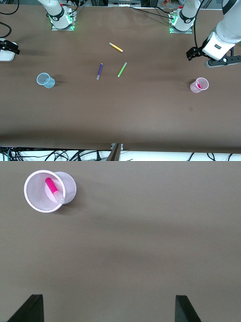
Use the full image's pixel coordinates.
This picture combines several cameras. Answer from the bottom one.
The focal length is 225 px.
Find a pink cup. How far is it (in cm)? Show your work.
Location: (43, 191)
Opposite edges: (24, 191), (75, 191)
Span in pixels = 75 - 24 = 51 px
True span ~ 11.8 cm
Distance = focal length * true span / span in pixels = 225 * 11.8 / 51 = 52.1 cm
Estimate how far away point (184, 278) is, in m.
0.591
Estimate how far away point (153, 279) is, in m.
0.597
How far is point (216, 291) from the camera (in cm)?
59.1
